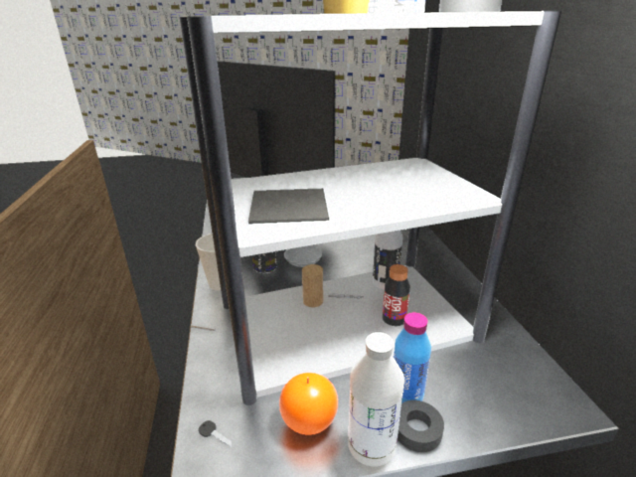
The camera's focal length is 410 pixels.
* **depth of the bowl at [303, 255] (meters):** 0.954
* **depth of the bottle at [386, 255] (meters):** 0.782
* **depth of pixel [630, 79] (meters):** 0.593
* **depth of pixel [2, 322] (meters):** 0.750
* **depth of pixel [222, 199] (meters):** 0.441
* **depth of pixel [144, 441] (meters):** 1.510
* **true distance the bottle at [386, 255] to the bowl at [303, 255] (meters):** 0.237
